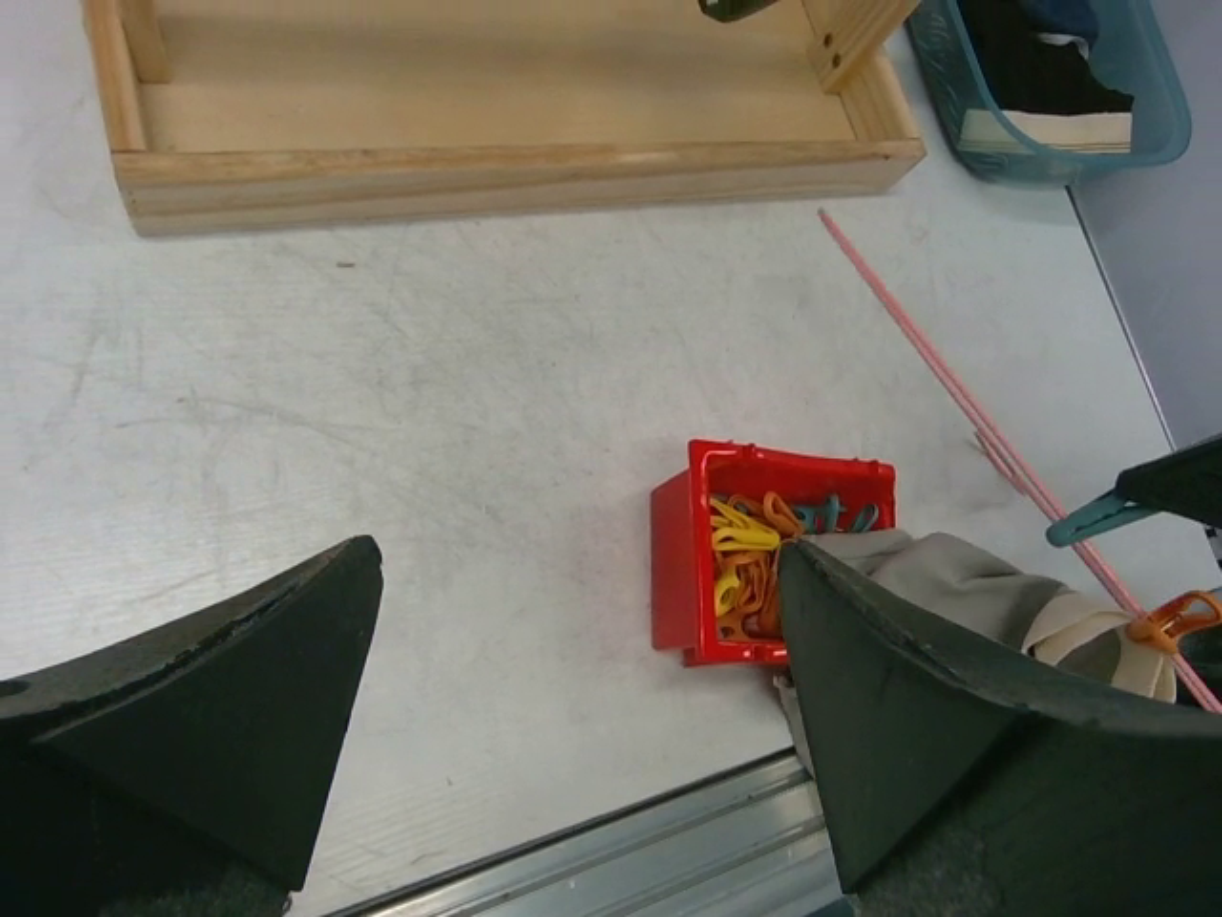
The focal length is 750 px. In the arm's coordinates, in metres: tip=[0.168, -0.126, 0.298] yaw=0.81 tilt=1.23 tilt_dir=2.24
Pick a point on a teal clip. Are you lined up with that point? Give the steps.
Teal clip: pixel (1104, 514)
Going straight down, the gripper lands at: (403, 653)
Offset right in the picture ≈ 0.313 m
Offset up in the picture ≈ 0.067 m
Picture right, in the arm's axes = (cos(yaw), sin(yaw)) = (cos(0.81), sin(0.81)) = (0.689, 0.724)
Picture up, in the arm's axes = (-sin(yaw), cos(yaw)) = (-0.724, 0.689)
Move = offset right * picture right + offset up * picture up = 0.313 * (0.689, 0.724) + 0.067 * (-0.724, 0.689) = (0.167, 0.273) m
Goal = tip + move = (0.168, -0.126) + (0.167, 0.273) = (0.335, 0.147) m
Distance to move = sqrt(0.167^2 + 0.273^2) = 0.320 m
Lined up (within 0.02 m)? 0.320 >= 0.02, so no
